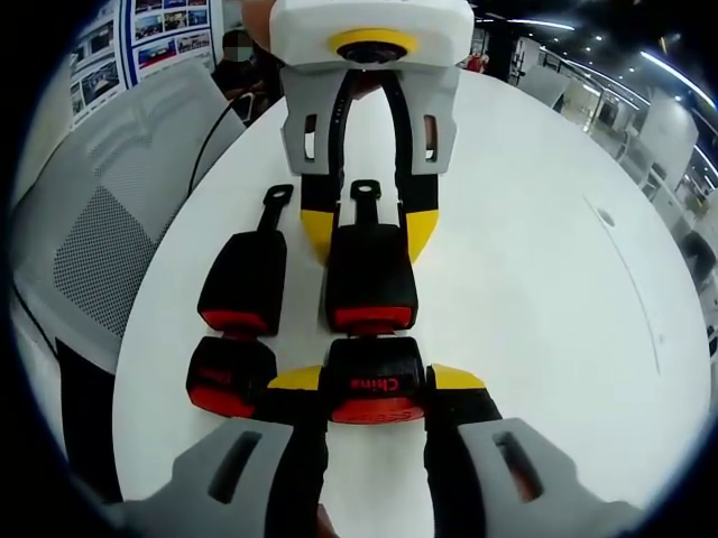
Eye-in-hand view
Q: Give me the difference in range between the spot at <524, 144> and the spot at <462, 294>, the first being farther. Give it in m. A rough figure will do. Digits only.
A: 0.16
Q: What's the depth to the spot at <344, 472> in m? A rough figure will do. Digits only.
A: 0.09
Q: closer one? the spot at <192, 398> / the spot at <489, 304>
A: spot at <192, 398>
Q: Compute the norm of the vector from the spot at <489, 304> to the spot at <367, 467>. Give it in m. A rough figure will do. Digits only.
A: 0.14
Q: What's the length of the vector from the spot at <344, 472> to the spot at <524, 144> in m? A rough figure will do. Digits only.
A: 0.51
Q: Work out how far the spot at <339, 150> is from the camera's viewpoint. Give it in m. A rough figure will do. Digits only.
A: 0.12
